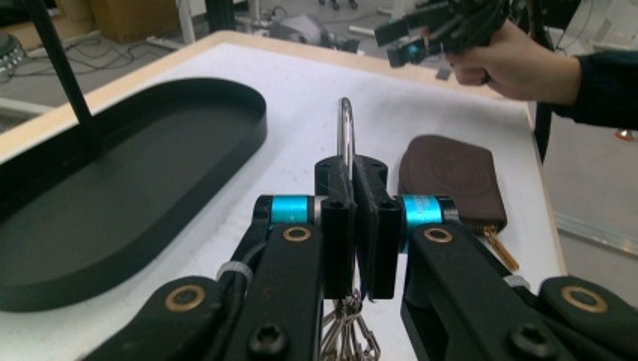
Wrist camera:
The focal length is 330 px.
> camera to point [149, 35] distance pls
Approximately 225.0cm.
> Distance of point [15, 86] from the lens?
The camera is 166.8cm from point [15, 86].
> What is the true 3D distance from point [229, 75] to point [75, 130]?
22.4cm or so.
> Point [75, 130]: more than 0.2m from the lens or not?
Yes.
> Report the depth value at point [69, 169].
I'd estimate 30.2cm.
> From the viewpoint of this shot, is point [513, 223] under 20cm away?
No.
